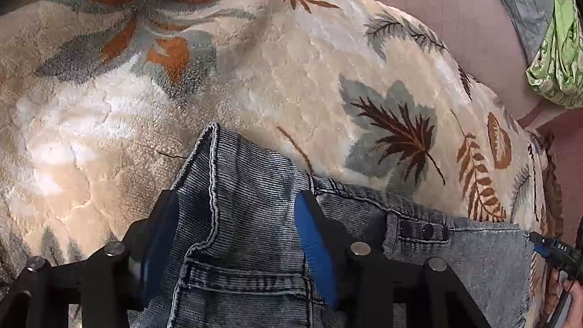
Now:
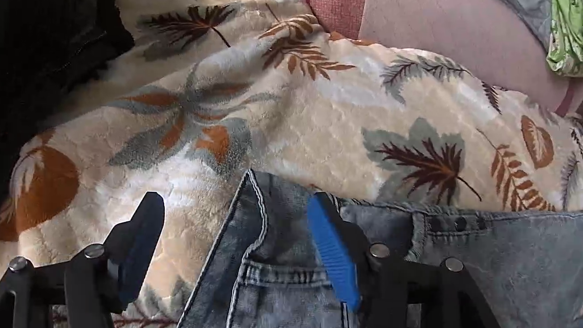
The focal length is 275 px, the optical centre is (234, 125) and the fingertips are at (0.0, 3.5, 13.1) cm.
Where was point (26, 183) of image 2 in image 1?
out of view
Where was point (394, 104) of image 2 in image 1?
[374, 57]
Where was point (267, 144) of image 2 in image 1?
[234, 68]
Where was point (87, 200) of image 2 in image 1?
[5, 122]
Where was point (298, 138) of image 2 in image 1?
[270, 69]
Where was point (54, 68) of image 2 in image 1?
out of view
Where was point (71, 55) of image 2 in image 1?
out of view
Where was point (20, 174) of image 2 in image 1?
out of view
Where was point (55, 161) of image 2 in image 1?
out of view
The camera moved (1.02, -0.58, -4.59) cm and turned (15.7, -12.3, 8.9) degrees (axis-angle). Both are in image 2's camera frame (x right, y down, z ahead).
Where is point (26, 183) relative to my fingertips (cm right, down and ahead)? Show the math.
Same point in image 1: out of view, so can't triangulate
Estimated depth ≈ 16.8 cm
Right of the camera ≈ -16.4 cm
Down from the camera ≈ 4.5 cm
Offset = (right, down, depth) - fingertips = (-16.4, 4.5, 16.8) - (0.0, 3.5, 13.1) = (-16.4, 1.0, 3.7) cm
Between the fingers? no
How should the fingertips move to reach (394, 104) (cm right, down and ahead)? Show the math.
Same point in image 1: (374, 57)
Lens distortion: too large to triangulate
Estimated depth ≈ 29.0 cm
Right of the camera ≈ 19.3 cm
Down from the camera ≈ -2.6 cm
Offset = (right, down, depth) - fingertips = (19.3, -2.6, 29.0) - (0.0, 3.5, 13.1) = (19.3, -6.1, 15.9) cm
Between the fingers? no
